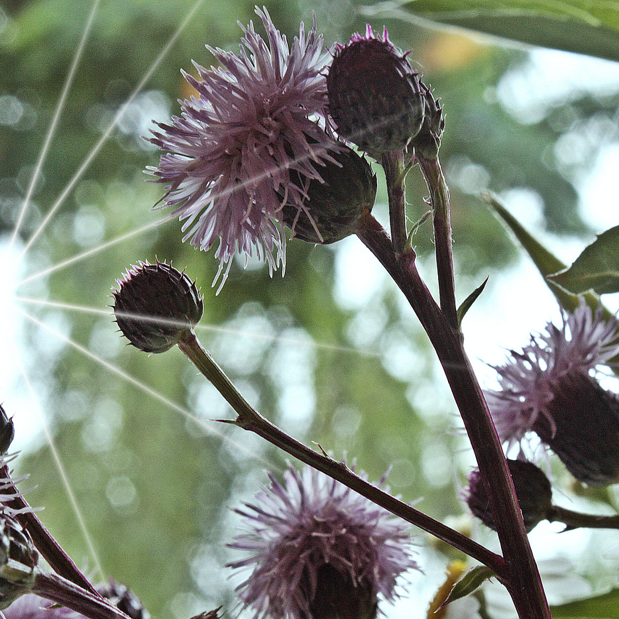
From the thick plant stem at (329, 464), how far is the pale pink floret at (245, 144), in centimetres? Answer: 2.8
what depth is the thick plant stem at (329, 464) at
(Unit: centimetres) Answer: 9.6
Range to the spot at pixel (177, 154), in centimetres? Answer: 10.6
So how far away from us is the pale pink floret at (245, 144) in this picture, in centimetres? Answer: 10.2
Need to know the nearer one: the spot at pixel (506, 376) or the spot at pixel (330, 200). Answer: spot at pixel (330, 200)
